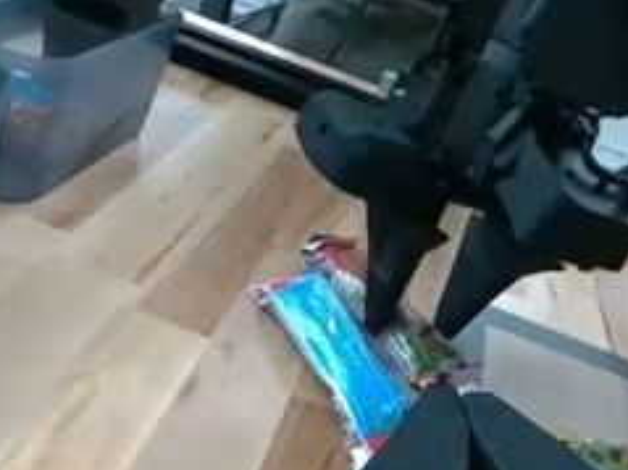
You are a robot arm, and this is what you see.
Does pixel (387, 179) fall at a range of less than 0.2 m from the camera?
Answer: no
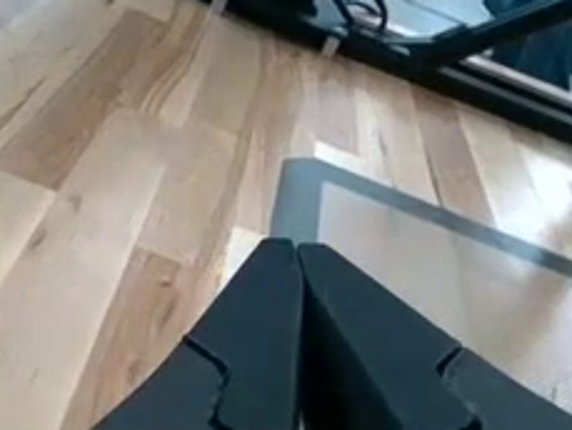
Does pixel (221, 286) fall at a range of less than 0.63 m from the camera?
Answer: yes
